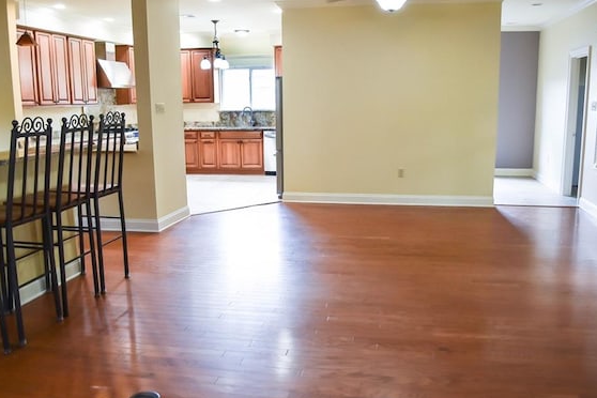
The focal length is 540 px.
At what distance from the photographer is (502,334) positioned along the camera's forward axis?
10.4 feet

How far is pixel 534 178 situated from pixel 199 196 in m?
5.64

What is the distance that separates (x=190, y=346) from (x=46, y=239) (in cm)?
122

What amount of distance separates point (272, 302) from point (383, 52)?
421cm

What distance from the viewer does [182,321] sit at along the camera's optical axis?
11.2ft

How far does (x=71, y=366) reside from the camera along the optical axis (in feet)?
9.41

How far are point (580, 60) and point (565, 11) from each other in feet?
2.28

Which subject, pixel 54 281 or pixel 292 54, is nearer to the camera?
pixel 54 281

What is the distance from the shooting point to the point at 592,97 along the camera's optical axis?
6.47m

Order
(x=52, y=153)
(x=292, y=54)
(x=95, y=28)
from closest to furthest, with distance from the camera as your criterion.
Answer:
(x=52, y=153)
(x=292, y=54)
(x=95, y=28)

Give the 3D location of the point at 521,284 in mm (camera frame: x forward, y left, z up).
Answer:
(4004, -1672, -637)

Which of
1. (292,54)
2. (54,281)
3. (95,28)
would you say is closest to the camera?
(54,281)

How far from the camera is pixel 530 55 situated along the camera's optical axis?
899 centimetres

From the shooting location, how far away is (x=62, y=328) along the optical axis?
131 inches

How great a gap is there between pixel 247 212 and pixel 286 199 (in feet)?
2.68

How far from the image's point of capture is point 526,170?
30.7 ft

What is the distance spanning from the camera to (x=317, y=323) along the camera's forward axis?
335 centimetres

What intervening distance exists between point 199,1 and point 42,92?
2.33 m

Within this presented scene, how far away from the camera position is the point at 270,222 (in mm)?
6162

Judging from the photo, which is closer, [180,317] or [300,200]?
[180,317]

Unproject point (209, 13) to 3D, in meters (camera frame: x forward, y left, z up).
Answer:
(7.42, 1.23, 2.55)

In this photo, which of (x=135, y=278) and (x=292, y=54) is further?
(x=292, y=54)

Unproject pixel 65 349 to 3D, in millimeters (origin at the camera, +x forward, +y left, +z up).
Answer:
(3059, 1301, -841)
